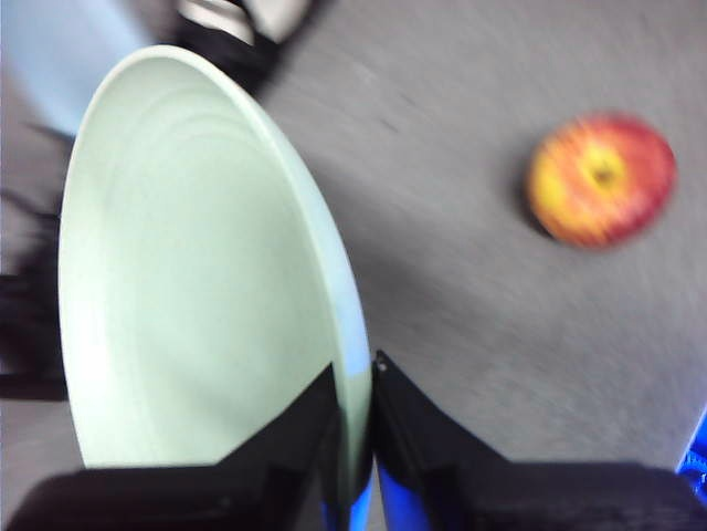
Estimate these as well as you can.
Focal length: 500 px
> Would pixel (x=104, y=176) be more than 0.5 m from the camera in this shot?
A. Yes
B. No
B.
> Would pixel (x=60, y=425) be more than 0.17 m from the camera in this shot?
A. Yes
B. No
A.
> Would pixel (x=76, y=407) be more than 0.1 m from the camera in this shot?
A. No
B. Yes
B.
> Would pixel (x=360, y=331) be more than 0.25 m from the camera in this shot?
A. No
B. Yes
A.
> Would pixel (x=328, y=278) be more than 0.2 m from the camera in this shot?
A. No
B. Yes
A.
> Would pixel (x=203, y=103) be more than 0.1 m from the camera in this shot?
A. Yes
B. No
A.
